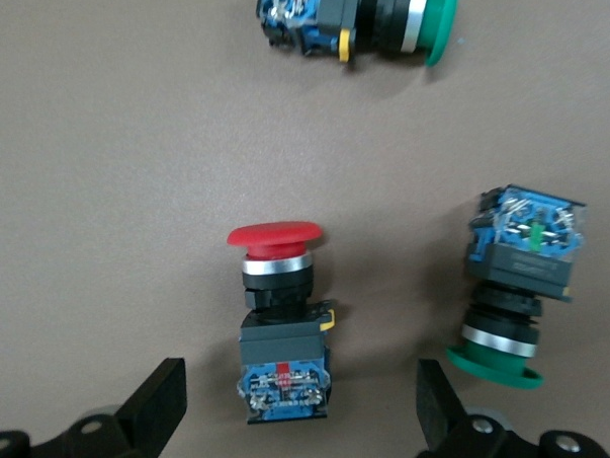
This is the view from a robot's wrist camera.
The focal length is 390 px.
Q: what correction lines the end effector up with the red-capped button at (275,240)? horizontal and vertical
A: 1.0 centimeters to the left, 5.4 centimeters up.
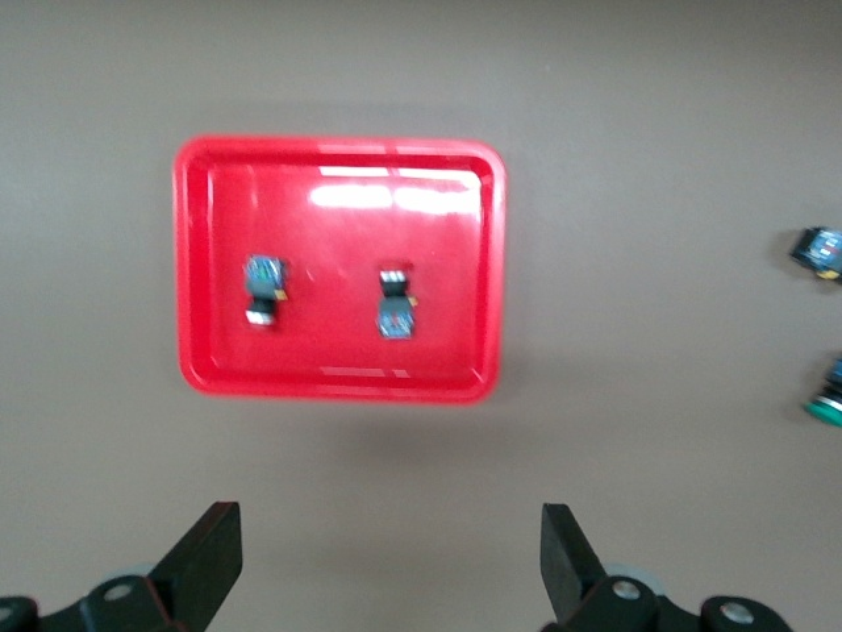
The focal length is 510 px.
Q: what correction lines the end effector up with the red tray at (349,210)? horizontal and vertical
A: 7.0 centimeters to the left, 14.6 centimeters up.
